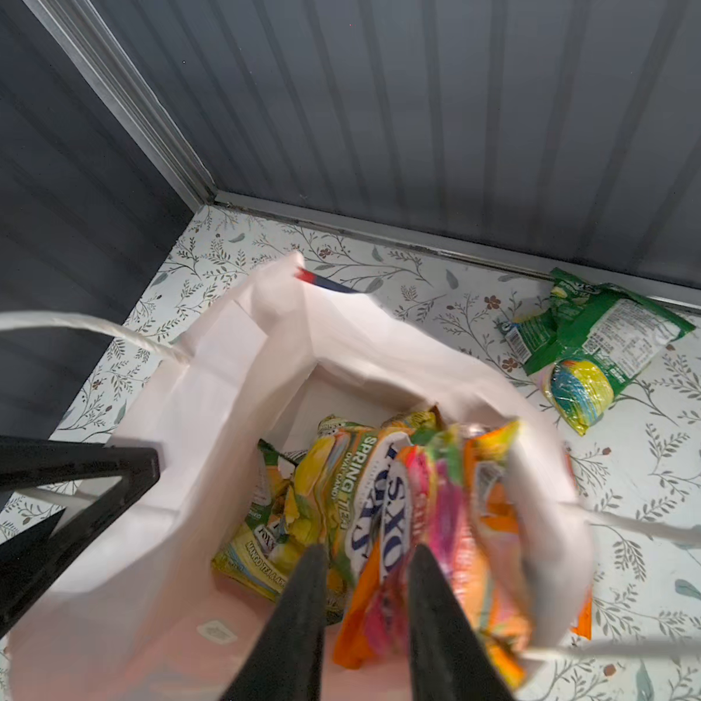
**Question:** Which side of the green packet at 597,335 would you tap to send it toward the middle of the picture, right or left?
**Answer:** Right

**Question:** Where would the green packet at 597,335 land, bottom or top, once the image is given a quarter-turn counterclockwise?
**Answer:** Top

